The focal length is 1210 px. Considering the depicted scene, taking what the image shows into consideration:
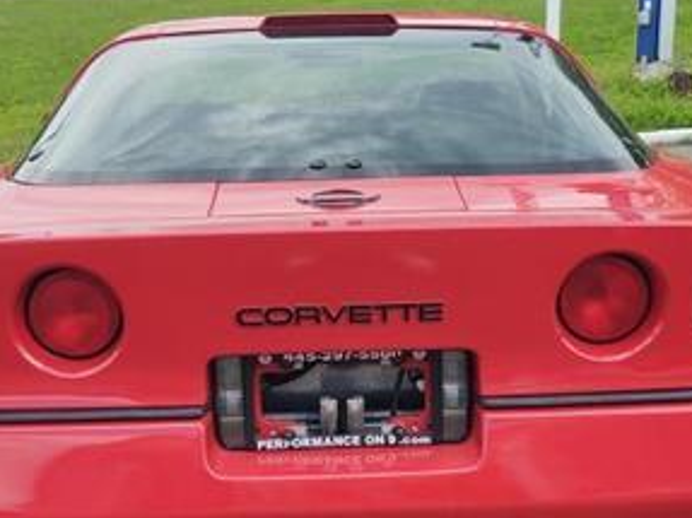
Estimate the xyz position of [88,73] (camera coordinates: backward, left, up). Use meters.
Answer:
(-3.37, 0.71, 0.51)

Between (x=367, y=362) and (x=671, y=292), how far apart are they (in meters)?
0.59

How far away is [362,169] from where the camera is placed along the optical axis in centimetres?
264

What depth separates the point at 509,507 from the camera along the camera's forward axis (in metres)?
2.24

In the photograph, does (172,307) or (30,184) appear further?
(30,184)

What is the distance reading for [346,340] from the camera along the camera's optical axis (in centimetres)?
225

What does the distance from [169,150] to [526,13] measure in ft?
73.7

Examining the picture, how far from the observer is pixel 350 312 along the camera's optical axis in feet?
7.33

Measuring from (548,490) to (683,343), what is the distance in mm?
387

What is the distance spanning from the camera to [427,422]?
2.30 m

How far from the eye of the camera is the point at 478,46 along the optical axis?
3.29 m

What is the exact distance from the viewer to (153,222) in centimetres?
231

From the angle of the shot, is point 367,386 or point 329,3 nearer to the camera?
point 367,386

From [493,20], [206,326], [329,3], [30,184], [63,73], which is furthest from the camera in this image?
[329,3]

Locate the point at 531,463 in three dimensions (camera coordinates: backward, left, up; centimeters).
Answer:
(-225, -35, -38)

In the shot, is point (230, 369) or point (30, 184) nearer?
point (230, 369)

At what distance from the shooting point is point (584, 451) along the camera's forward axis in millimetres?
2255

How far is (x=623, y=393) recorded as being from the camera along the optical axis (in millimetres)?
2285

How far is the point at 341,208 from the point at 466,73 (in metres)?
0.91

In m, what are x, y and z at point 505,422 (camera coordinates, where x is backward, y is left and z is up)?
(-2.26, -0.30, -0.31)

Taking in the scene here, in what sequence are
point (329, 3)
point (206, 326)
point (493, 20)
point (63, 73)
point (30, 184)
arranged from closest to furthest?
point (206, 326), point (30, 184), point (493, 20), point (63, 73), point (329, 3)

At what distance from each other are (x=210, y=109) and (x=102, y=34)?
2519 cm

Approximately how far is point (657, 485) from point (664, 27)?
469 inches
